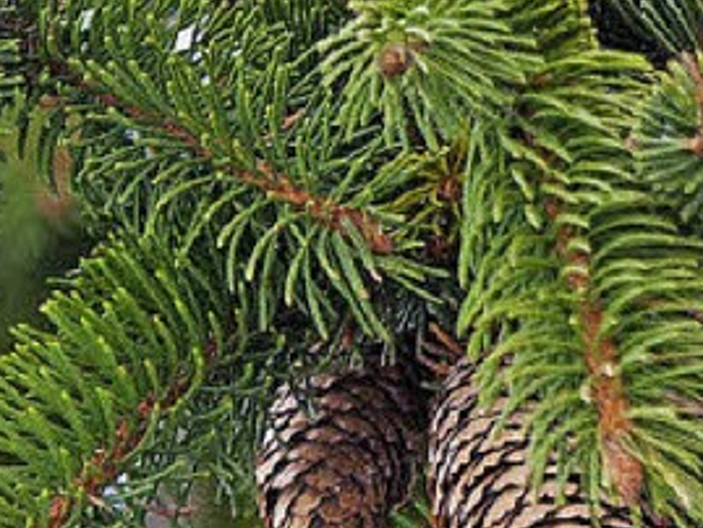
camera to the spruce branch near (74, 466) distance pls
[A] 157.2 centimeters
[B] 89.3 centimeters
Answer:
[B]
